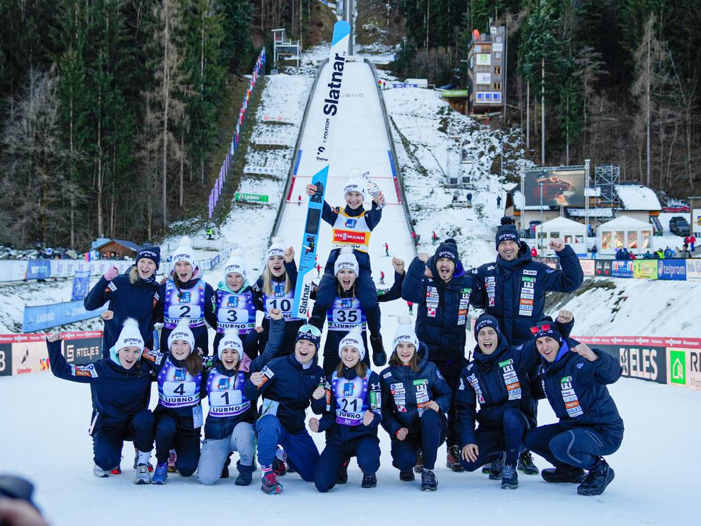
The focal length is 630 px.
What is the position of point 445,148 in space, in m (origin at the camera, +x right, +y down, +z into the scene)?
(7.39, -8.87, 48.96)

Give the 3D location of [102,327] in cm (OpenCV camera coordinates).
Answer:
(-758, 196, 1929)

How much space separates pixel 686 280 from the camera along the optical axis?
16.8 metres

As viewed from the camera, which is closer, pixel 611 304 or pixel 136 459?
pixel 136 459

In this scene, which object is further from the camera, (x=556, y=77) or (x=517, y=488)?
(x=556, y=77)

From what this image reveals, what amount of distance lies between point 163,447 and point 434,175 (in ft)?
134

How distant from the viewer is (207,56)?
45614 millimetres

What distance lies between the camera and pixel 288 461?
5491 mm

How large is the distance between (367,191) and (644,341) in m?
8.16

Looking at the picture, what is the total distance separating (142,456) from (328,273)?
240 cm

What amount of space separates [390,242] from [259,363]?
28.2 meters

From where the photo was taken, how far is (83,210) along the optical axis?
33.5 m

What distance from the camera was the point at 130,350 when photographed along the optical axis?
5.43m

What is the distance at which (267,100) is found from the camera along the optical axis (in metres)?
56.4

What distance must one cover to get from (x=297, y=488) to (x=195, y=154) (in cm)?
3896

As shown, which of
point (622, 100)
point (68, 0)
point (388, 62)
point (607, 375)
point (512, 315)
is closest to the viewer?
point (607, 375)

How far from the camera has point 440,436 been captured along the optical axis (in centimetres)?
530

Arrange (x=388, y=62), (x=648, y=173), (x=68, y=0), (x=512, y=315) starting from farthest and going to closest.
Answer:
(x=388, y=62), (x=648, y=173), (x=68, y=0), (x=512, y=315)

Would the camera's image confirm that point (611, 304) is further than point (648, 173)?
No

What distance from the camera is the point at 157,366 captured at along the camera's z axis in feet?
18.4

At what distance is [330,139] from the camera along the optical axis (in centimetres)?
957

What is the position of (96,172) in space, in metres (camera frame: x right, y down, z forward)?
(-13.17, -4.68, 32.66)

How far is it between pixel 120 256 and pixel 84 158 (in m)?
6.78
